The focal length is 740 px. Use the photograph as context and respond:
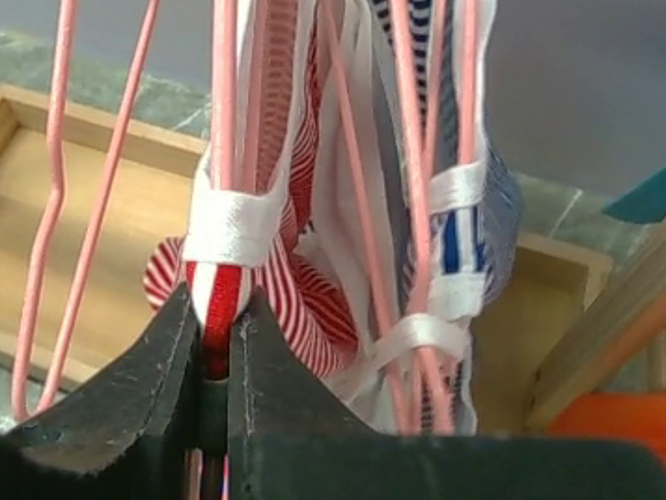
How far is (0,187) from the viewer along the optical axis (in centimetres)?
66.3

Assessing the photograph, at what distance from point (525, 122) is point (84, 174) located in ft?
1.323

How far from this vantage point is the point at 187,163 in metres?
0.657

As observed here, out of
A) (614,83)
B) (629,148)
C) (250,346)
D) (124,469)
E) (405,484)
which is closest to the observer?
(405,484)

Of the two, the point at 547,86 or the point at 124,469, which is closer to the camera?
the point at 124,469

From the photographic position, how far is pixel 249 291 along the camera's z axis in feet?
0.414

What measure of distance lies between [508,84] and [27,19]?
19.69 inches

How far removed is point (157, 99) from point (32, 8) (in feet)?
0.554

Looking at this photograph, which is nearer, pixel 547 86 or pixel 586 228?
pixel 547 86

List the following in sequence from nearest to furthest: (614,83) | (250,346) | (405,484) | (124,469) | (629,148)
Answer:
(405,484)
(124,469)
(250,346)
(614,83)
(629,148)

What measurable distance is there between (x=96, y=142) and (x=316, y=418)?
64.6 centimetres

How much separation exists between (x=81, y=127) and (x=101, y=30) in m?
0.125

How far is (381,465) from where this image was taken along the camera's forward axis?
0.034 m

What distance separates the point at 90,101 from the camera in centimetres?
72.3

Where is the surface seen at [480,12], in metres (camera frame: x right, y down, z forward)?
(0.046, -0.076, 0.236)

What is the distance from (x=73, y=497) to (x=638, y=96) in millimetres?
621

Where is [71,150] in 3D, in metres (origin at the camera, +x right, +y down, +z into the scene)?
(-0.254, -0.097, 0.686)

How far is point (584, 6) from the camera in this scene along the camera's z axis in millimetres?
539

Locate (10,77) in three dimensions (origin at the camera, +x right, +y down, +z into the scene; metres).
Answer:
(-0.341, -0.183, 0.733)

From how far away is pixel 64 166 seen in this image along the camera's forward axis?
0.677m

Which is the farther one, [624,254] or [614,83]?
[624,254]

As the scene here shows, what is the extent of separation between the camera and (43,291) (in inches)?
24.30

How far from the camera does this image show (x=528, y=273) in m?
0.636
